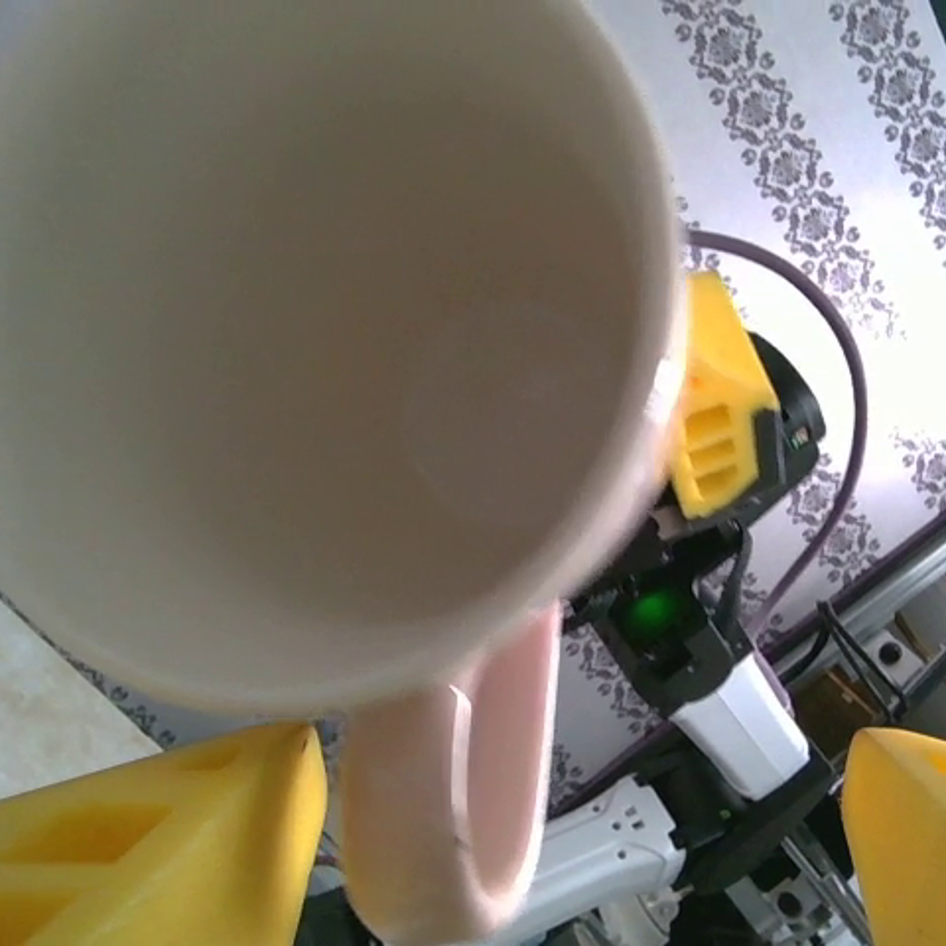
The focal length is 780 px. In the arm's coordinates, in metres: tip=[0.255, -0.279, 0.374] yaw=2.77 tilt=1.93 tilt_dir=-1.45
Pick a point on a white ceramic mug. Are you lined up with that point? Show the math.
White ceramic mug: pixel (322, 316)
Where the gripper would land, going straight down: (468, 855)
Error right in the image ≈ -0.069 m
Error up in the image ≈ 0.007 m
Image right, in the arm's axes = (cos(yaw), sin(yaw)) = (cos(2.77), sin(2.77)) = (-0.932, 0.363)
Image up, in the arm's axes = (-sin(yaw), cos(yaw)) = (-0.363, -0.932)
Move = error right × image right + error up × image up = -0.069 × (-0.932, 0.363) + 0.007 × (-0.363, -0.932) = (0.062, -0.032) m
New position = tip + move = (0.255, -0.279) + (0.062, -0.032) = (0.317, -0.311) m
Length of the move = √(0.062² + (-0.032)²) = 0.070 m
Lined up (within 0.02 m)? 0.070 ≥ 0.02, so no
